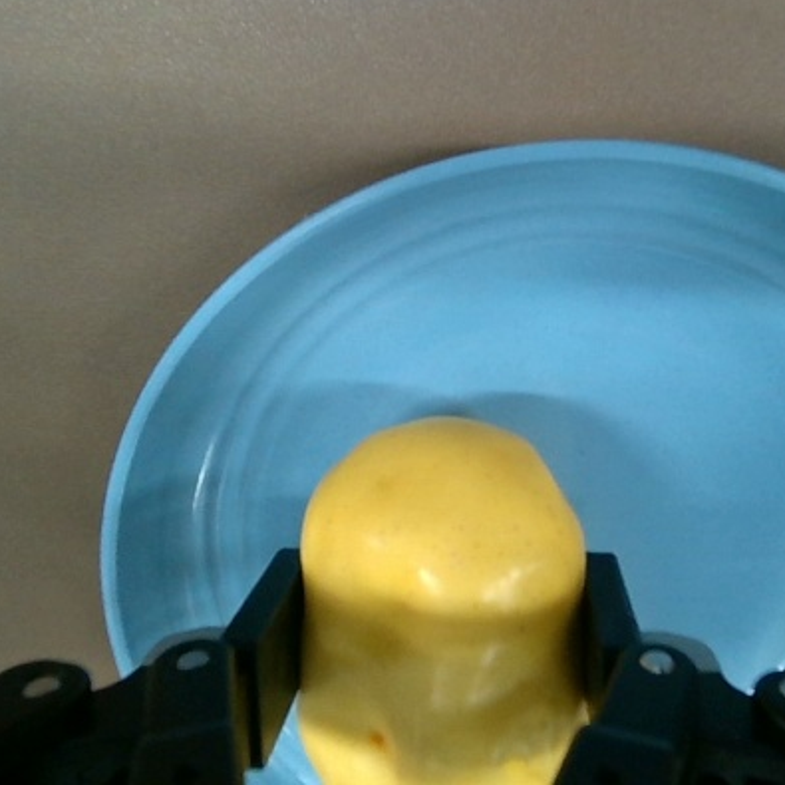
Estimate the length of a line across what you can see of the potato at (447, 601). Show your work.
Physical span ≈ 4.9 cm
Edges: (305, 601), (579, 601)
Span in the image = 579 − 305 = 274 px
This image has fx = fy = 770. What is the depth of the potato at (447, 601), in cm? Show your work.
Depth = focal length × physical span / span in the image = 770 × 4.9 / 274 = 13.8 cm
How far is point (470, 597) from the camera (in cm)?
12.5
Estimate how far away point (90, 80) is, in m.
0.154
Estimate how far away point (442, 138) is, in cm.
15.5
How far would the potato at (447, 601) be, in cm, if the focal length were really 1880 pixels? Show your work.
Depth = focal length × physical span / span in the image = 1880 × 4.9 / 274 = 33.6 cm
